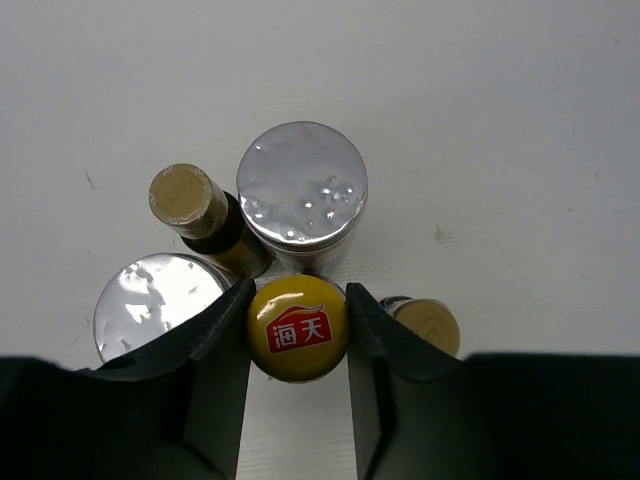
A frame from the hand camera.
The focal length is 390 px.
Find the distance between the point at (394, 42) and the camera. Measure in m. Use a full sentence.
The distance between the lens and the point at (394, 42) is 0.343 m.
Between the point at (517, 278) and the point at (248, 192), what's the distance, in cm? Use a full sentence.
A straight line from the point at (517, 278) to the point at (248, 192) would be 23.7 cm long.
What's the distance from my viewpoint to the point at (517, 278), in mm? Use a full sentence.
The point at (517, 278) has a depth from the camera of 303 mm.
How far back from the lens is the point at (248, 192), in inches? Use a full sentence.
Seen from the camera, the point at (248, 192) lies at a depth of 6.5 in.
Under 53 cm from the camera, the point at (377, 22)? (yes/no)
yes
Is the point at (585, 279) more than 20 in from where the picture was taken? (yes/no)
no
